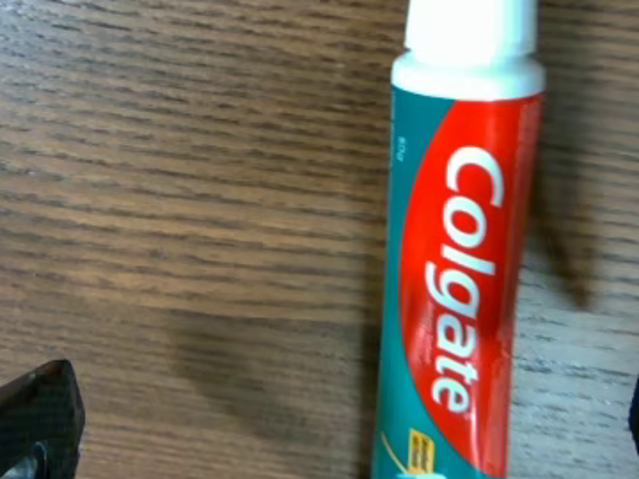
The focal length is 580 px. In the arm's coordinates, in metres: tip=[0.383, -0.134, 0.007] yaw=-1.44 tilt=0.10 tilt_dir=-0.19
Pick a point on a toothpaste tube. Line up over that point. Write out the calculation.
Toothpaste tube: pixel (469, 78)
Going straight down, the gripper lands at: (368, 359)
Offset right in the picture ≈ 0.014 m
Offset up in the picture ≈ 0.052 m
Picture right, in the arm's axes = (cos(yaw), sin(yaw)) = (cos(-1.44), sin(-1.44)) = (0.130, -0.991)
Picture up, in the arm's axes = (-sin(yaw), cos(yaw)) = (0.991, 0.130)
Move = offset right × picture right + offset up × picture up = 0.014 × (0.130, -0.991) + 0.052 × (0.991, 0.130) = (0.053, -0.007) m
Target = tip + move = (0.383, -0.134) + (0.053, -0.007) = (0.436, -0.141) m
Length of the move = √(0.053² + (-0.007)²) = 0.053 m
Lined up before the move (within 0.02 m)? 0.053 ≥ 0.02, so no
